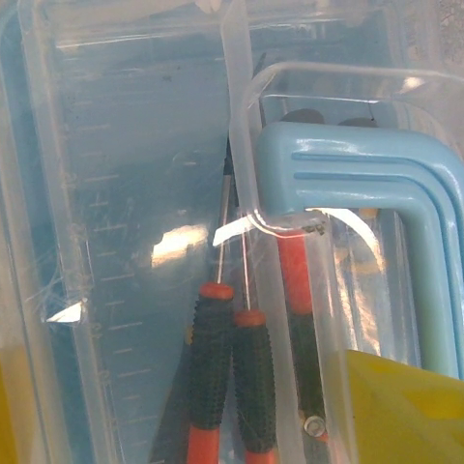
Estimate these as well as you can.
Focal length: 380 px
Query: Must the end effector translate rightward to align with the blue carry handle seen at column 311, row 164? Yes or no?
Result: Yes
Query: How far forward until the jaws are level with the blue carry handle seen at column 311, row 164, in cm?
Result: 1.4
